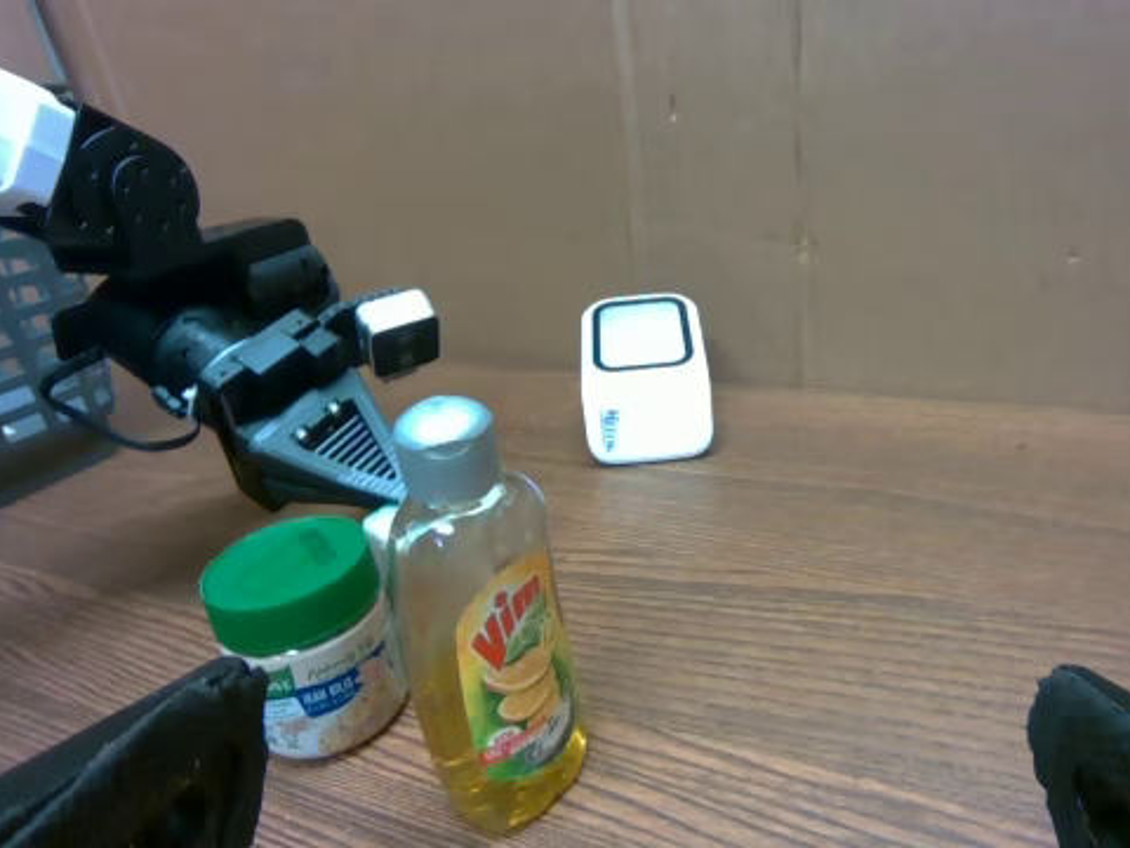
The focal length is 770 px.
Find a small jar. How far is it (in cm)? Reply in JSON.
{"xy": [290, 590], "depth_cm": 29.7}
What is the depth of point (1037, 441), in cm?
53.1
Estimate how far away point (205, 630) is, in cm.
41.0
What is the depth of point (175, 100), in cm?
80.8
